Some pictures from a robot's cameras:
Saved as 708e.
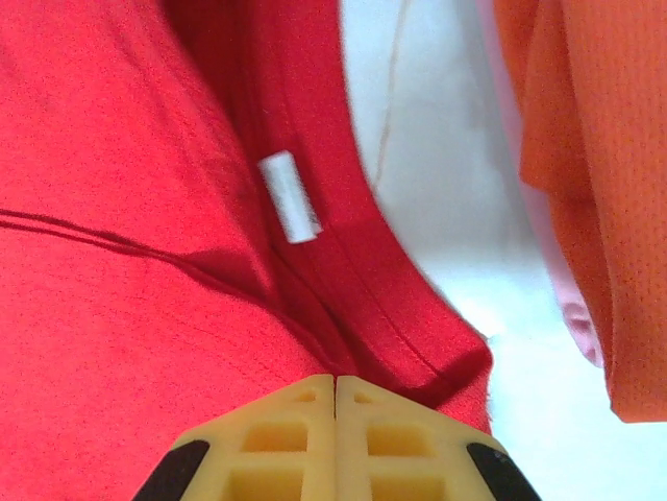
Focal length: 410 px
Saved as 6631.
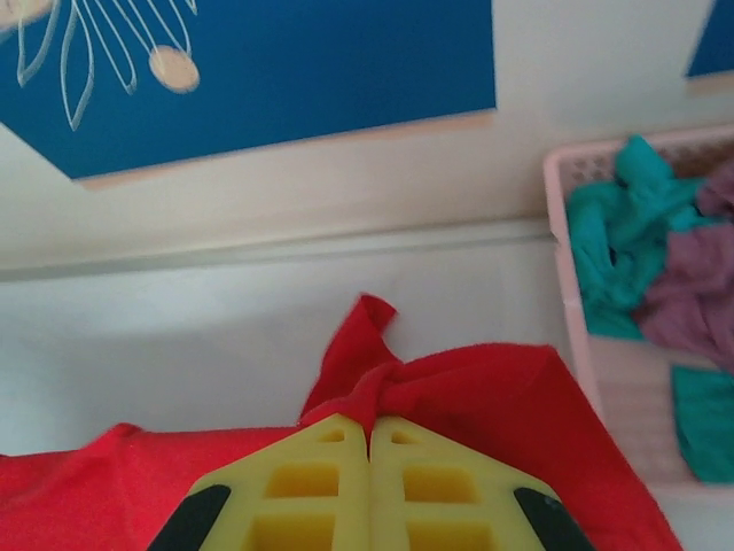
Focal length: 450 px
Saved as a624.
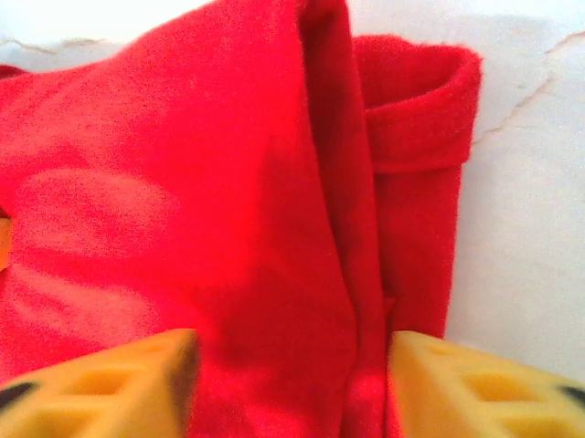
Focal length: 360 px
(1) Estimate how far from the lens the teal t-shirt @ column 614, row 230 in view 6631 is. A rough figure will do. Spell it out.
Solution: Thirty-five centimetres.
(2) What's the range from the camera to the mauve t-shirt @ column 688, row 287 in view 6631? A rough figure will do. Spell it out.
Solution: Thirty centimetres.
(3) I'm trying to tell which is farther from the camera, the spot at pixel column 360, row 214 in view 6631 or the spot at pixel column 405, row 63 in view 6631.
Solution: The spot at pixel column 360, row 214 in view 6631.
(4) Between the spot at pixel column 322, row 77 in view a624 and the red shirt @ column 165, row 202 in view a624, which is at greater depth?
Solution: The red shirt @ column 165, row 202 in view a624.
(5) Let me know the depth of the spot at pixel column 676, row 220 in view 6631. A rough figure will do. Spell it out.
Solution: Thirty-one centimetres.
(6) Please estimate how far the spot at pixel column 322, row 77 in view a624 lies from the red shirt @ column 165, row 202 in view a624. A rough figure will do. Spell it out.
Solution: Five centimetres.
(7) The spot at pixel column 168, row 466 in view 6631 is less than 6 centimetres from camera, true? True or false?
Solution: False.
